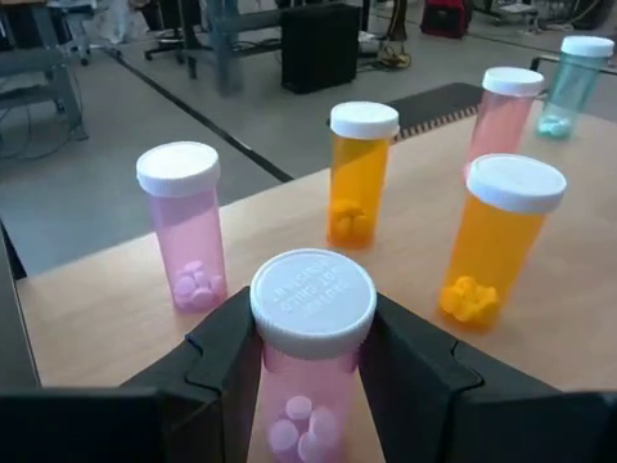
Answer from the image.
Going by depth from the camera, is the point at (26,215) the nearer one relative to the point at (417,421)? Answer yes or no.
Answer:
No
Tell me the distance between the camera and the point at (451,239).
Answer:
7.9 in
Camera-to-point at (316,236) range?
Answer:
7.9 in
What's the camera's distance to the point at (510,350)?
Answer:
6.0 in
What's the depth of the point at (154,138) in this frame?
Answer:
99.8 in
